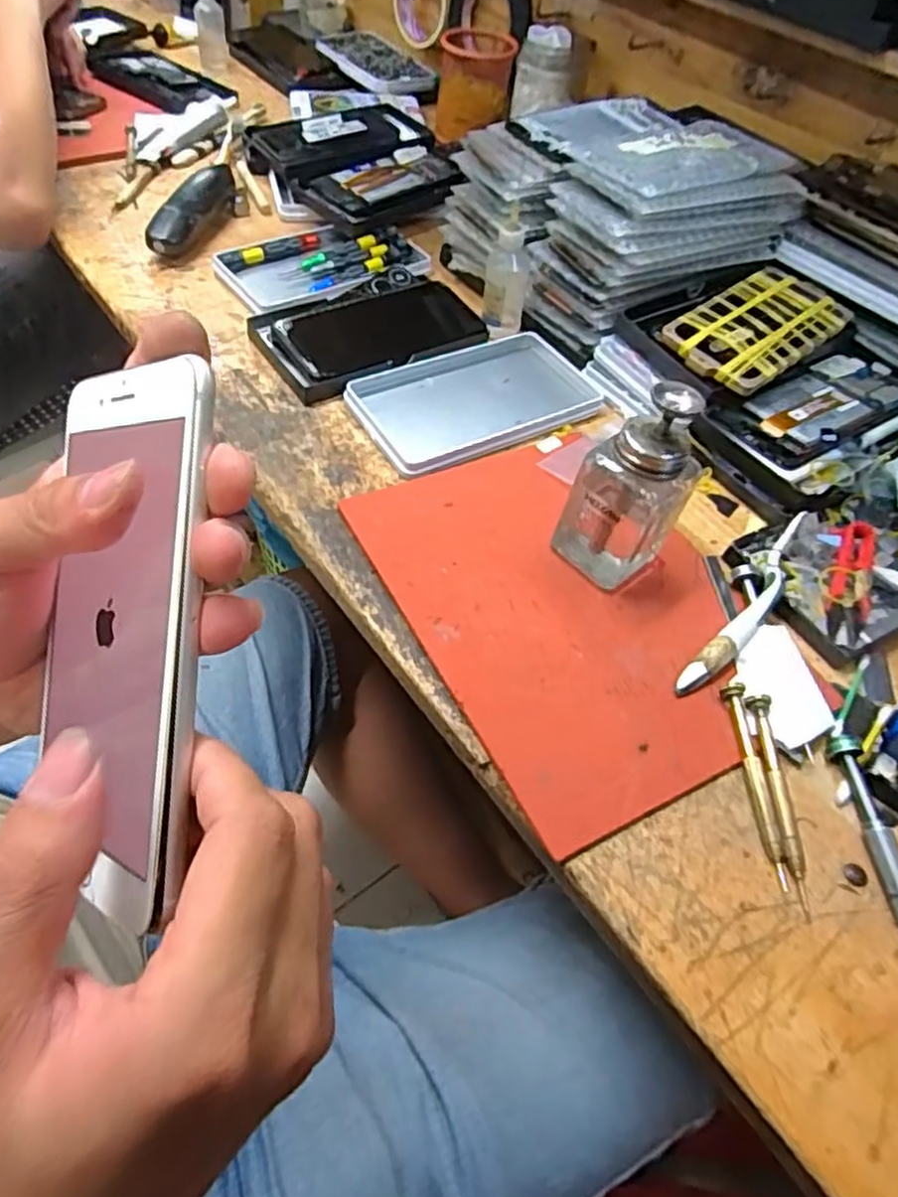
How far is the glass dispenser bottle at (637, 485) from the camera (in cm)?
41.0
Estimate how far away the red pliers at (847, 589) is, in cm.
45.2
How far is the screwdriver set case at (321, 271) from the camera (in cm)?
65.1
